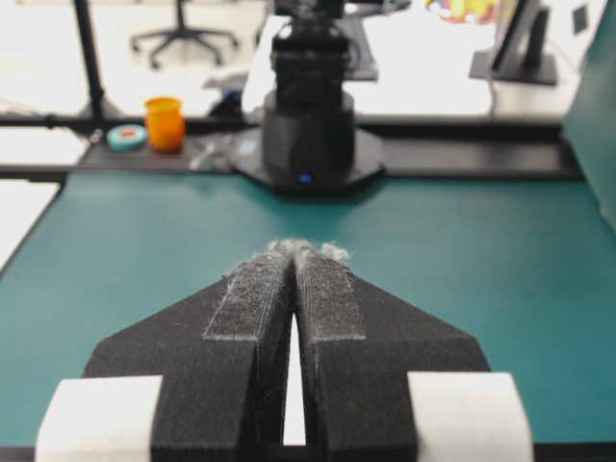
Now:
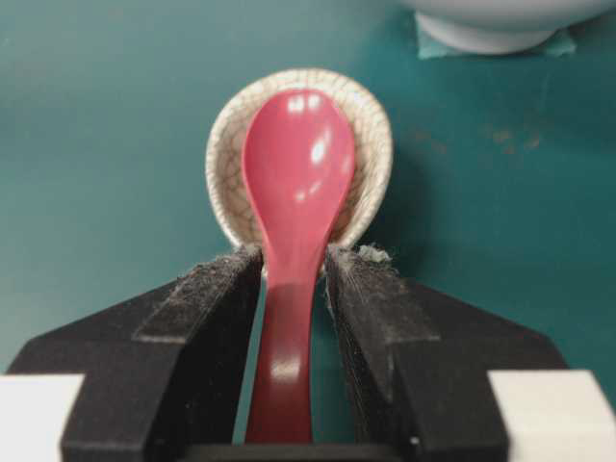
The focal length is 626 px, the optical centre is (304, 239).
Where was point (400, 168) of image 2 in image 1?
out of view
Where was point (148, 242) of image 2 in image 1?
out of view
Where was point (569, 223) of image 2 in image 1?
out of view
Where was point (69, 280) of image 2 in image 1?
out of view
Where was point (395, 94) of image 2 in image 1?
out of view
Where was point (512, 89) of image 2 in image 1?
out of view
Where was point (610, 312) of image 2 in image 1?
out of view
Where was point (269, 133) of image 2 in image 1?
out of view
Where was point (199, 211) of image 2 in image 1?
out of view
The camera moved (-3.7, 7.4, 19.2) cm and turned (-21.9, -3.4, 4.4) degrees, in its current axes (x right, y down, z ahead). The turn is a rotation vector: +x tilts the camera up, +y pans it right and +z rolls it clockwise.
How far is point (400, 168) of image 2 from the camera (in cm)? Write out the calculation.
Same point in image 1: out of view, so can't triangulate
Depth ~ 23.9 cm
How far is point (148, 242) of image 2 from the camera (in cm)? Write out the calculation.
Same point in image 1: out of view, so can't triangulate
Depth ~ 22.7 cm
